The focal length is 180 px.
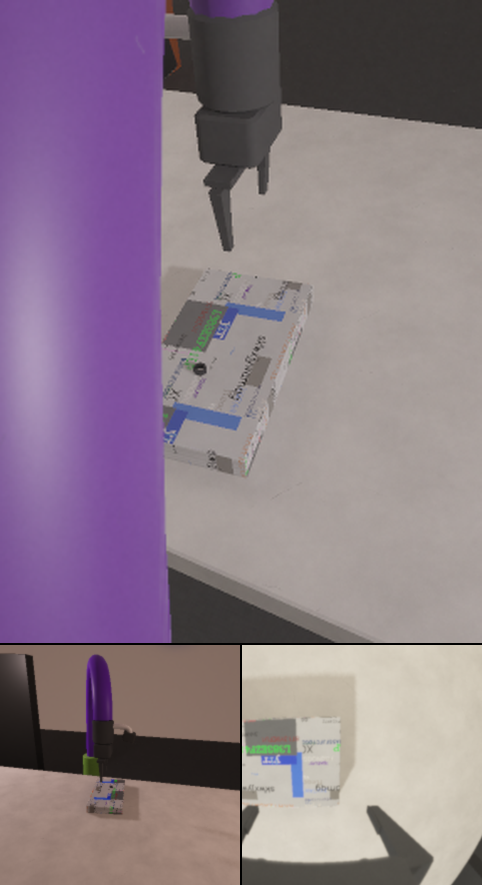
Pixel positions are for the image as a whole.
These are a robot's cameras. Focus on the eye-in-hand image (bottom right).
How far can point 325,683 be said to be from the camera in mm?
188

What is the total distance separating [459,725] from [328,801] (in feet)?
0.743

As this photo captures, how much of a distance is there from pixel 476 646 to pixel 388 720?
23.5cm

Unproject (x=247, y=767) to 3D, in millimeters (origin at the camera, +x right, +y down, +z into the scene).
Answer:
(-125, 4, 169)

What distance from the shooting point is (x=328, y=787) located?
20.1 cm

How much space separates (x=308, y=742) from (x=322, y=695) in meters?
0.057

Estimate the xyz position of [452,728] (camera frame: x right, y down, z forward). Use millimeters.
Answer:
(143, -51, 254)

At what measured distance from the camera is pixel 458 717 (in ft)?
0.828

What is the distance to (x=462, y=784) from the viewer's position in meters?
0.294

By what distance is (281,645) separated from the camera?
6.28 inches

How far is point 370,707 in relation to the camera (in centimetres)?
21.1

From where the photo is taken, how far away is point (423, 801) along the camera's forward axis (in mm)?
276

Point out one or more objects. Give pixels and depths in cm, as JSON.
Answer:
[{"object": "box", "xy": [265, 762], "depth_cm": 17.4}]

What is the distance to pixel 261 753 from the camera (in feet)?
0.557
